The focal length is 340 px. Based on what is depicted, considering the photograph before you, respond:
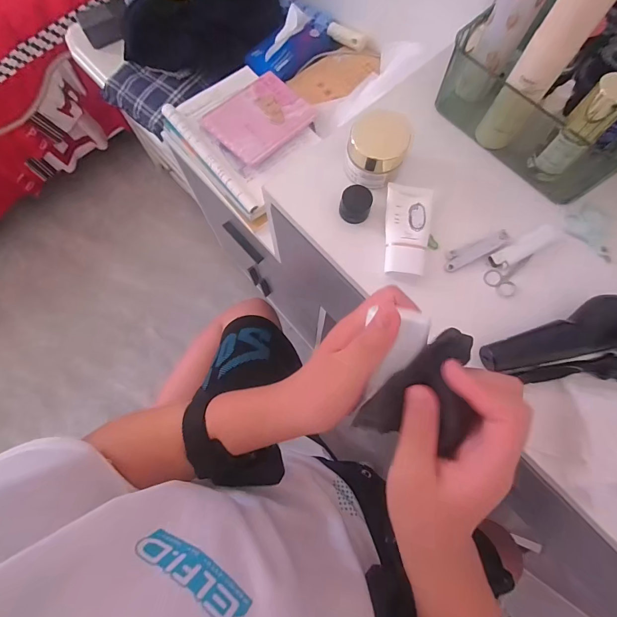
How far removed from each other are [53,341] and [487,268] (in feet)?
4.071

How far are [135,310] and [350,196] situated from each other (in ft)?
3.684

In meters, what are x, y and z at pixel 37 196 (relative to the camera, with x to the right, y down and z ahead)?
(-0.906, -0.375, 1.134)

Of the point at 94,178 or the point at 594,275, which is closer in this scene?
the point at 594,275

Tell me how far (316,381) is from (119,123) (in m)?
1.307

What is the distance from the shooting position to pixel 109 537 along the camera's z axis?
18.8 cm

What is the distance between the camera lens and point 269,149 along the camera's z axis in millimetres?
586

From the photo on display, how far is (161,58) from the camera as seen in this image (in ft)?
2.252

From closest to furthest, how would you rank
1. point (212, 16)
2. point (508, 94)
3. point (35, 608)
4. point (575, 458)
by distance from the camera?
point (35, 608) → point (575, 458) → point (508, 94) → point (212, 16)

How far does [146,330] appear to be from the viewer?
1117 millimetres

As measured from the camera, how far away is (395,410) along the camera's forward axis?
0.224 meters

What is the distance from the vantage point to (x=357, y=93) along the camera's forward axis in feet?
1.975

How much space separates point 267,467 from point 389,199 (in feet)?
1.002

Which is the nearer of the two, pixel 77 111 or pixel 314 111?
pixel 314 111

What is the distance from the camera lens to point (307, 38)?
0.670 metres

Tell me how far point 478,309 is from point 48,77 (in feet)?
4.053

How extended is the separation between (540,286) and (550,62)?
0.212 metres

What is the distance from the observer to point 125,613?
16.0cm

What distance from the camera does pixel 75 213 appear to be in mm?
1252

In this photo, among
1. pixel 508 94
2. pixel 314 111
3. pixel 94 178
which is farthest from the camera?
pixel 94 178

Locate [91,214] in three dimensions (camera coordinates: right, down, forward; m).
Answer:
(-0.822, -0.356, 1.282)

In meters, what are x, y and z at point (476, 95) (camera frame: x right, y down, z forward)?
(0.195, -0.248, 0.394)

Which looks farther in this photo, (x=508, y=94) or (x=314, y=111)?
(x=314, y=111)
